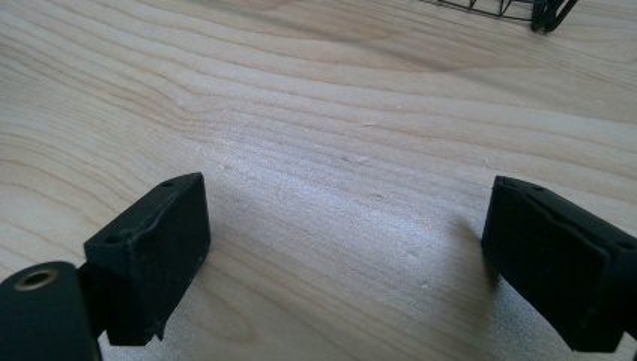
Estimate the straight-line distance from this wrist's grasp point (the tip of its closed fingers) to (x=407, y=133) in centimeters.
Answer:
3.4

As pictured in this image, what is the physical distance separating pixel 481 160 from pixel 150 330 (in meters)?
0.108

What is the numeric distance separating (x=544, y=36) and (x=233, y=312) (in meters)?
0.164

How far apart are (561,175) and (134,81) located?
0.529 feet

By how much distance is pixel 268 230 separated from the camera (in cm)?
10.2

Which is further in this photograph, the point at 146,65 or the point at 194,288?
the point at 146,65

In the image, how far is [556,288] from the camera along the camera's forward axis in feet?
0.209

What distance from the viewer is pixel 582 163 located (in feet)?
0.369

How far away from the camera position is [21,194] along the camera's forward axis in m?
0.108

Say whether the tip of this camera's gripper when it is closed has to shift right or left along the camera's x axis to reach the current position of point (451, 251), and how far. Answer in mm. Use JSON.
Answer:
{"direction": "right", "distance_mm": 32}

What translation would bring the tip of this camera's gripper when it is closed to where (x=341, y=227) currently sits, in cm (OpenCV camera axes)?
(-0.1, 0.8, -1.0)

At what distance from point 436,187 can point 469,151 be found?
0.020 m

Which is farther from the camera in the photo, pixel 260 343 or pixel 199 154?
pixel 199 154

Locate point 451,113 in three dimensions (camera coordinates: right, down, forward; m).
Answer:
(0.050, -0.025, 0.122)

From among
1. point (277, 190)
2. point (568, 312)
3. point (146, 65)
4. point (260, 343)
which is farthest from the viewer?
point (146, 65)

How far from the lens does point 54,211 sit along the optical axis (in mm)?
105

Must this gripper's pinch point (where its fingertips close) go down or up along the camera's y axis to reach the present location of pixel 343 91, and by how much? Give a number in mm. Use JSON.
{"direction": "up", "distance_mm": 41}

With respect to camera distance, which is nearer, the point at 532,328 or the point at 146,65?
the point at 532,328

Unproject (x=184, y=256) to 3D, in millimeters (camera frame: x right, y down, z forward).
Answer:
(-32, 18, 77)

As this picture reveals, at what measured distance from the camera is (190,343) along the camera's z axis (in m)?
0.088

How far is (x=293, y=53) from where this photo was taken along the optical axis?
136 mm

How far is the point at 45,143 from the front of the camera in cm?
11.6

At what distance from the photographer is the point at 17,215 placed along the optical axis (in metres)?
0.104

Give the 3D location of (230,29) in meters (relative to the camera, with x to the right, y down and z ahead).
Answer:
(-0.038, -0.066, 0.142)

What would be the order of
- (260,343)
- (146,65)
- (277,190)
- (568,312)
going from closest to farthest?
1. (568,312)
2. (260,343)
3. (277,190)
4. (146,65)

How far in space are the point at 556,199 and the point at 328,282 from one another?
61 mm

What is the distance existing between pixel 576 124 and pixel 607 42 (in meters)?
0.050
